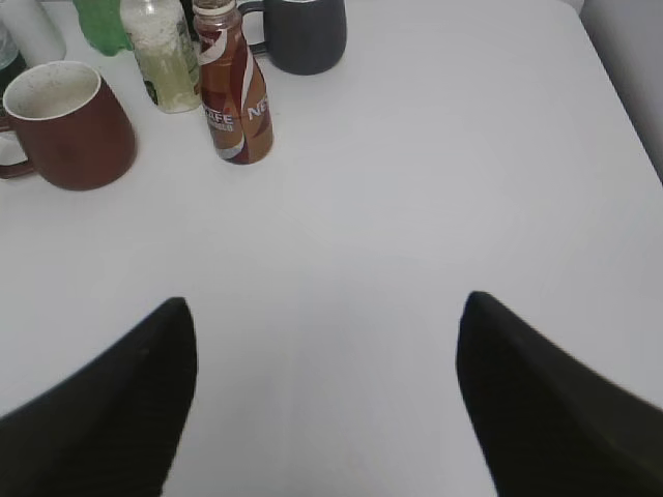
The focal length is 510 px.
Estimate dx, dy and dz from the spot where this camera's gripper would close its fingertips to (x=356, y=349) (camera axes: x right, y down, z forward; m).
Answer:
(0.017, 0.059, 0.236)

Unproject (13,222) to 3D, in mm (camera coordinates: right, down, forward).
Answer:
(-269, -6, 431)

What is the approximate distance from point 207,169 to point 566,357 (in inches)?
16.22

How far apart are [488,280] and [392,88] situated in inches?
9.32

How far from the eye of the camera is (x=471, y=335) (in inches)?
4.35

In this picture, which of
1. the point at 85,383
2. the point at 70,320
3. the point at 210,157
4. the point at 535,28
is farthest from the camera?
the point at 535,28

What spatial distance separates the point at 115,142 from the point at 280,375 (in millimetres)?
247

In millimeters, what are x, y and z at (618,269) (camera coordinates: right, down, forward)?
(218, 31, 391)

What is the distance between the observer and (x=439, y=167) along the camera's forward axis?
0.457 metres

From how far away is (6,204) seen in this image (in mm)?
443

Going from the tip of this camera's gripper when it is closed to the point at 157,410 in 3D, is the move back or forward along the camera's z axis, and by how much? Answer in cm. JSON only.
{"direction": "back", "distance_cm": 2.4}

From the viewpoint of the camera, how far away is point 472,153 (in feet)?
1.532

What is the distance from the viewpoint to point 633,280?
0.386 meters

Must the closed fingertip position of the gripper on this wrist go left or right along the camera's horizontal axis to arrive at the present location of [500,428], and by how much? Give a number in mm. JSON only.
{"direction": "right", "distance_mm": 33}

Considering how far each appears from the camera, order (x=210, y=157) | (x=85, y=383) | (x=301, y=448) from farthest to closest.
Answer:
1. (x=210, y=157)
2. (x=301, y=448)
3. (x=85, y=383)

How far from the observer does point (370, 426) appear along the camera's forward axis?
32.8 cm

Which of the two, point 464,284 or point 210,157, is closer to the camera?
point 464,284

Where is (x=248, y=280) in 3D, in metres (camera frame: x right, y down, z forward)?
(-0.066, 0.039, 0.393)

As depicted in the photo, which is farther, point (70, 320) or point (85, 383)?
point (70, 320)

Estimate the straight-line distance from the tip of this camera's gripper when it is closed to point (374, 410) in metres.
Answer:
0.233

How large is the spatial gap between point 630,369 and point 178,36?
0.452 m

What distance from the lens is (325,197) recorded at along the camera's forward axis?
44.0 centimetres

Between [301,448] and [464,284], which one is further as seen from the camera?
[464,284]

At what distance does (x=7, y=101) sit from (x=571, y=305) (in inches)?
18.10

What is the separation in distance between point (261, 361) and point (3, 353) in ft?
0.603

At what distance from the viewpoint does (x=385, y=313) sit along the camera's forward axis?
0.373 meters

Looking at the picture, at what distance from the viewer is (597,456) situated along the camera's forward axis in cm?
6.5
